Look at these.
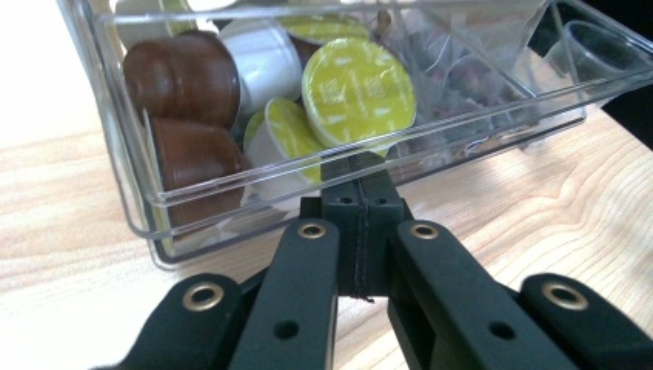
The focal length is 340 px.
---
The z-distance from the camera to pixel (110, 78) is 11.4 centimeters.
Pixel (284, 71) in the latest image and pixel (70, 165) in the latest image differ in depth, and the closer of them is pixel (284, 71) in the latest image.
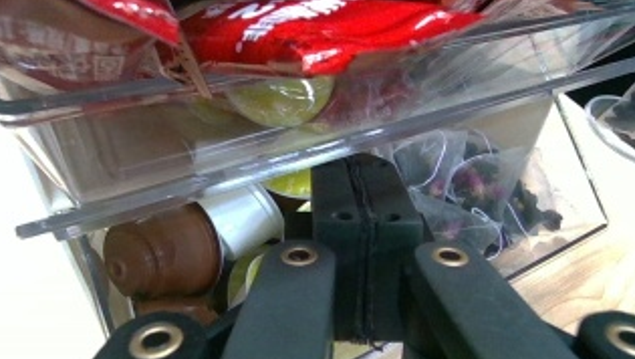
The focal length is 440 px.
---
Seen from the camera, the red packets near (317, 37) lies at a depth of 4.9 centimeters.
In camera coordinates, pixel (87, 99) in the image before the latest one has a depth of 22.3 centimeters.
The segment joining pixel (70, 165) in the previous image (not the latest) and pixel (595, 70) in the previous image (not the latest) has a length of 36.1 centimeters.
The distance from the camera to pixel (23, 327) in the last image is 23.2 centimeters.
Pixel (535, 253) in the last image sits 23.8 centimeters from the camera.
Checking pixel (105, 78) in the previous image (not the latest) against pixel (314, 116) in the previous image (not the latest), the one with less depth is pixel (105, 78) in the previous image (not the latest).
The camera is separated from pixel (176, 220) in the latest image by 18.7 centimeters.
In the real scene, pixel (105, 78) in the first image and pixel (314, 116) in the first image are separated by 7.6 centimeters, point to point.
